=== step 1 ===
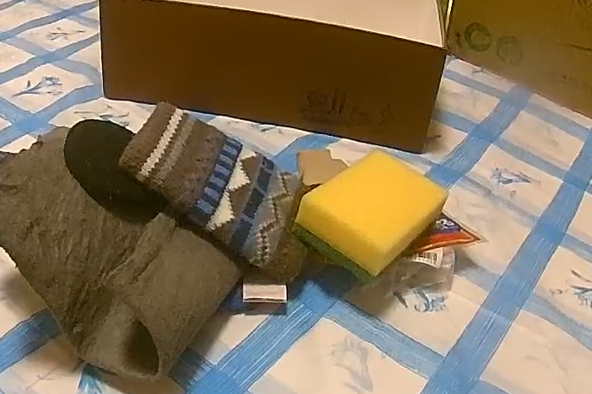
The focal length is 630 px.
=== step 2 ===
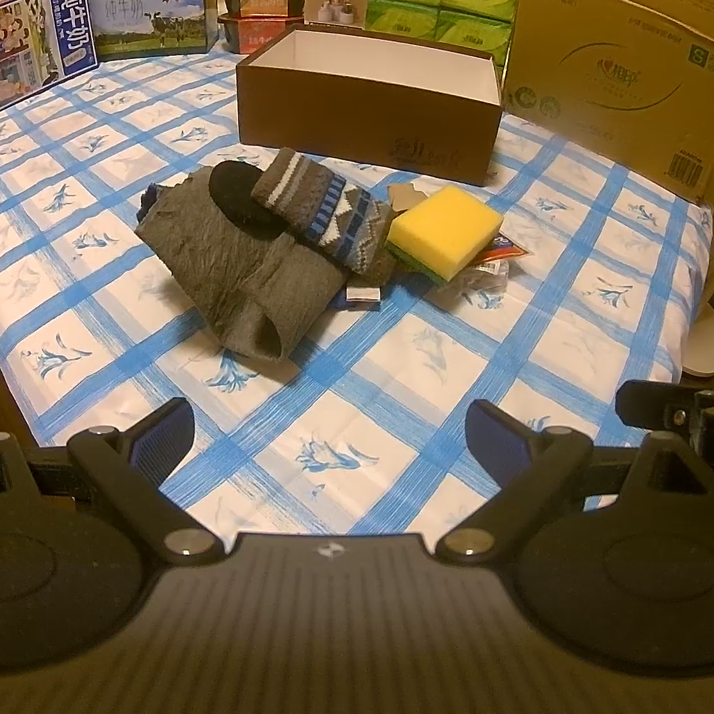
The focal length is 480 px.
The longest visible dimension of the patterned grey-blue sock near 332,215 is 0.13 m.
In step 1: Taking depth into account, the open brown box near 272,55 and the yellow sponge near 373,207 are 0.22 m apart.
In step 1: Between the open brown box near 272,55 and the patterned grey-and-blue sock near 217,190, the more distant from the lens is the open brown box.
